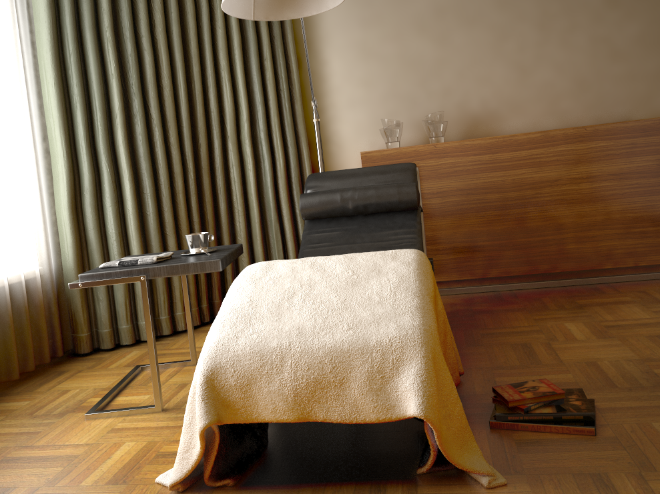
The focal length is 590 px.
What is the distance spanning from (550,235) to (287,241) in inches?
61.0

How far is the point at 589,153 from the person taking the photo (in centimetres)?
327

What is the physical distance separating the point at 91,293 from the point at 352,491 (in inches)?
82.2

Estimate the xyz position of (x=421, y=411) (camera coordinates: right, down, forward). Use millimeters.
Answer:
(206, 370, 1368)

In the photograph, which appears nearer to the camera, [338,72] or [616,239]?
[616,239]

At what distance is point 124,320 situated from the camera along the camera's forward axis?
10.1ft

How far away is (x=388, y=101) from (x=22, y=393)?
8.65 ft

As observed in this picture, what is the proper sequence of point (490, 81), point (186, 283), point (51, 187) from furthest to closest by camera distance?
point (490, 81) → point (51, 187) → point (186, 283)

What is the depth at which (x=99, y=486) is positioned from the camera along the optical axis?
167 centimetres

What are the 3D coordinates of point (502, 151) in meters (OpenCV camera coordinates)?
(0.99, -0.55, 3.34)

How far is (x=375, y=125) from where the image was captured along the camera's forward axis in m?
3.87

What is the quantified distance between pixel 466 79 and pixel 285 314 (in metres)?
2.66

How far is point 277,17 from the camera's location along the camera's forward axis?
2269 millimetres

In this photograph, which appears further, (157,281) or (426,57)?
(426,57)

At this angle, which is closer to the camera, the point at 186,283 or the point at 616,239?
the point at 186,283

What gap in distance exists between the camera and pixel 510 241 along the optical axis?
3405 millimetres

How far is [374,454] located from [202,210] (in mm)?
2120

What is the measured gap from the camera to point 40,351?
2.83m

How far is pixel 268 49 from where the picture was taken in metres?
3.56

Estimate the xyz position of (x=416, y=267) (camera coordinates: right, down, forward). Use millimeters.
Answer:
(253, 57, 1729)

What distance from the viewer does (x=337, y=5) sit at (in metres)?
2.16

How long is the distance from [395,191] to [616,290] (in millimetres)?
1397

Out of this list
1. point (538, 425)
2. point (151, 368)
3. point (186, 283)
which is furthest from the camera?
point (186, 283)
